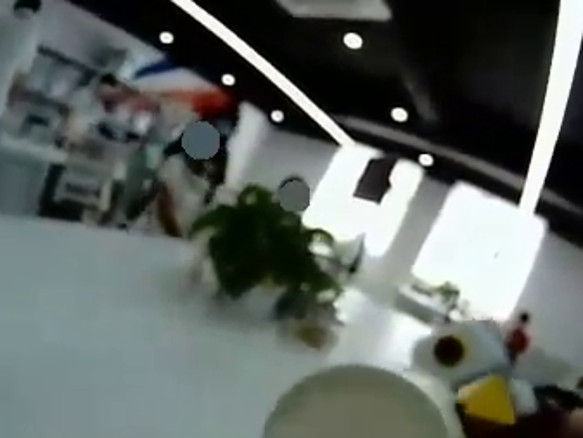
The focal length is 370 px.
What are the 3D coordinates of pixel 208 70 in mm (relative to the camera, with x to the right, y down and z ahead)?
(-1404, -2456, 5579)

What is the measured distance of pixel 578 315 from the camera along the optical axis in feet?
13.232

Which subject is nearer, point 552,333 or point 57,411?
point 57,411

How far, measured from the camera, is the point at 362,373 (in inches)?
3.76

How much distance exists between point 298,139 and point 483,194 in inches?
129.95

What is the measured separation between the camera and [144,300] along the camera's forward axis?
2.385 ft

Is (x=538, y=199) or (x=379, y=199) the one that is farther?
(x=538, y=199)

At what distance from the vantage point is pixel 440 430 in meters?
0.082

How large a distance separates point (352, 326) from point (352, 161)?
5.097 m

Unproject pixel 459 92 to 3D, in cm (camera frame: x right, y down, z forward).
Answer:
(165.3, -140.5, 342.9)

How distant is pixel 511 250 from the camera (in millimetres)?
4741

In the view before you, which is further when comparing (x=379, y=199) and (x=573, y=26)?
(x=379, y=199)

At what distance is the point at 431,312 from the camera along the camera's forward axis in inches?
127.00

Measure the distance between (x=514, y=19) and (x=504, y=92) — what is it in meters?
1.078

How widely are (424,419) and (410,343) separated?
1.377 meters

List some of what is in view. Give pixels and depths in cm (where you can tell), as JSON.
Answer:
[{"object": "white table", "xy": [9, 381]}, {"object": "potted plant", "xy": [267, 250], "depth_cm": 80.3}]

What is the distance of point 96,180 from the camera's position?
104.79 inches

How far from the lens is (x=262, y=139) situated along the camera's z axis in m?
6.878
